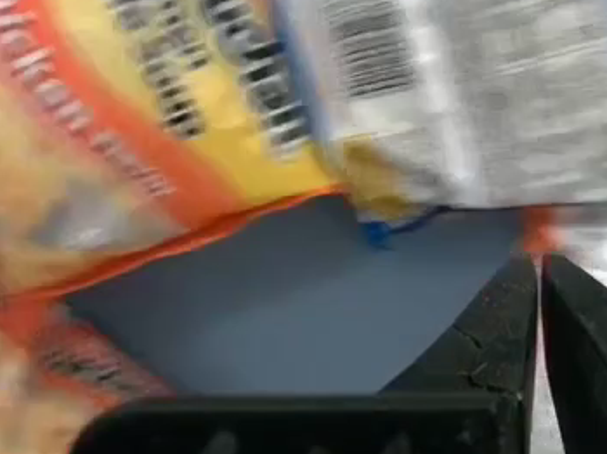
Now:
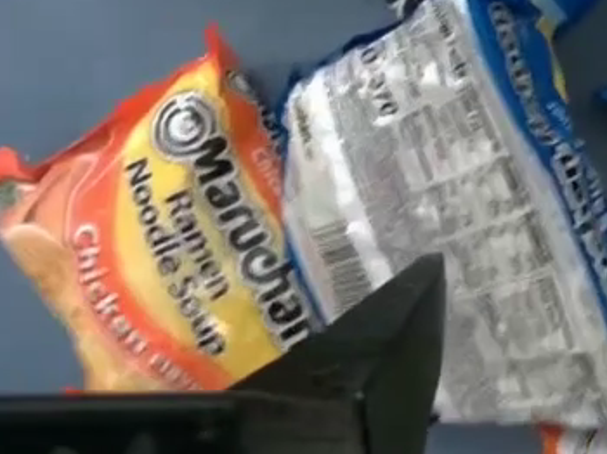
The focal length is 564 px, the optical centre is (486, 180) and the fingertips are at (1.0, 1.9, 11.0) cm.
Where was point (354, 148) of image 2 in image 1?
out of view
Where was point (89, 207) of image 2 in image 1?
out of view
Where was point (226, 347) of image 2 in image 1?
[204, 129]
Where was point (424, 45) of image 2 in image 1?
out of view
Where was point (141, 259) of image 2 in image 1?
[89, 7]
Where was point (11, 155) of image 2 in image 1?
out of view
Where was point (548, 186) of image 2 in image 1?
out of view
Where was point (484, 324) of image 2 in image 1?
[525, 99]
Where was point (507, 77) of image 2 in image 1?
out of view
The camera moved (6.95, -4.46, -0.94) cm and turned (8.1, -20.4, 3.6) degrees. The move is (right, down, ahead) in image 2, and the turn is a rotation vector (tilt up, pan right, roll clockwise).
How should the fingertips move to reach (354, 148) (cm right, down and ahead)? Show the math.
In image 1: out of view, so can't triangulate
Depth by eye ≈ 16.1 cm
Right of the camera = (x - centre x) × depth / focal length = (354 - 486) × 16.1 / 564 = -3.8 cm
Down from the camera = (y - centre y) × depth / focal length = (148 - 180) × 16.1 / 564 = -0.9 cm
From the fingertips = (right, down, depth) - fingertips = (-3.8, -0.9, 16.1) - (1.0, 1.9, 11.0) = (-4.8, -2.8, 5.1) cm
Would closing now pinch that exact spot? no
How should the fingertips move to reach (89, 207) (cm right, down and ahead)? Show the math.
In image 1: out of view, so can't triangulate
Depth by eye ≈ 19.8 cm
Right of the camera ≈ -14.2 cm
Down from the camera ≈ 0.9 cm
From the fingertips = (right, down, depth) - fingertips = (-14.2, 0.9, 19.8) - (1.0, 1.9, 11.0) = (-15.2, -1.0, 8.8) cm
Would closing now pinch that exact spot? no
